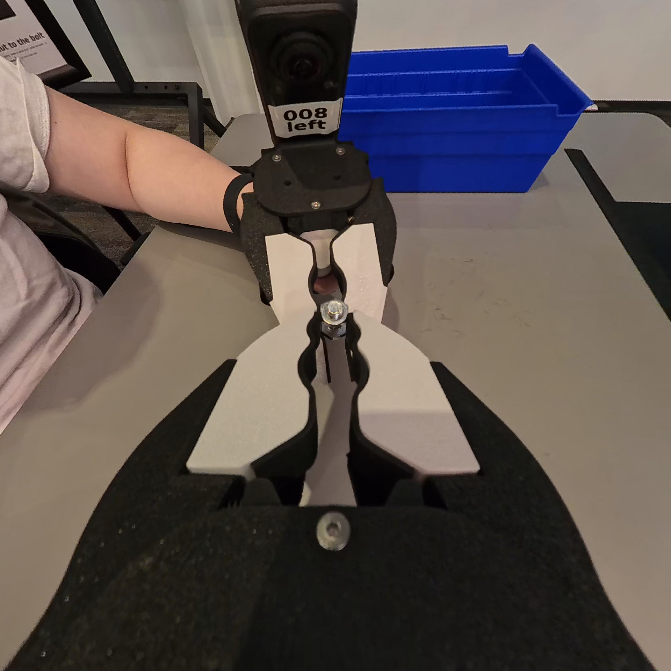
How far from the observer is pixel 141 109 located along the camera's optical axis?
2433 millimetres

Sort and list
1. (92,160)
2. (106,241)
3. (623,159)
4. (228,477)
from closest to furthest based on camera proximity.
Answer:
(228,477), (92,160), (623,159), (106,241)

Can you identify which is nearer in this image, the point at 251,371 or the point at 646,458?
the point at 251,371

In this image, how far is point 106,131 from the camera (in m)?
0.307

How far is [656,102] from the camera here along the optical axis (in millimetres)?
2106

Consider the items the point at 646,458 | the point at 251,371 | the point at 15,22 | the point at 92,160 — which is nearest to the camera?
the point at 251,371

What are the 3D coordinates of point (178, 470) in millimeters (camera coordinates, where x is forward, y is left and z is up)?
(61, 34, -29)

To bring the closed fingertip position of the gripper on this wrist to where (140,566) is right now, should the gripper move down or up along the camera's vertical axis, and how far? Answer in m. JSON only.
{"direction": "down", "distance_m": 0.046}

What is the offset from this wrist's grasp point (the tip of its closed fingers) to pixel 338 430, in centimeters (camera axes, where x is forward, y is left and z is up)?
(8.2, -0.3, -8.5)

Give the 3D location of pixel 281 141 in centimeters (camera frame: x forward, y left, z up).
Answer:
(17.7, 3.4, 12.2)

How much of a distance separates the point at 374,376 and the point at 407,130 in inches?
13.78

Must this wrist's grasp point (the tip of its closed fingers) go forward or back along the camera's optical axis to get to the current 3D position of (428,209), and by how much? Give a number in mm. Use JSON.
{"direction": "forward", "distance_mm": 229}

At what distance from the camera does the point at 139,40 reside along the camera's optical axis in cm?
212.8

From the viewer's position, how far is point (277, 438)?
0.068 metres

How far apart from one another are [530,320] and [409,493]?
0.280 metres

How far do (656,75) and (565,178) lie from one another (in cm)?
297.9

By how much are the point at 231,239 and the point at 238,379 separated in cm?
32.0

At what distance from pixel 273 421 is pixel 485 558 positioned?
0.166 feet

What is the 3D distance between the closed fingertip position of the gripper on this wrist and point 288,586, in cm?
11.1

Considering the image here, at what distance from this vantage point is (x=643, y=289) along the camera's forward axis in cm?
28.7

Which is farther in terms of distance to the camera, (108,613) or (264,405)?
(264,405)

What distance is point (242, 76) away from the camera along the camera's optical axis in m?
2.096

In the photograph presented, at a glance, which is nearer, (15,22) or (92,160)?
(92,160)

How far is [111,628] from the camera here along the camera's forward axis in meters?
0.038

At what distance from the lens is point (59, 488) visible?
210 mm

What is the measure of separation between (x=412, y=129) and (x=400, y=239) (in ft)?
0.399

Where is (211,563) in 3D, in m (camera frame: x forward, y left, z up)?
(0.045, 0.020, -0.036)
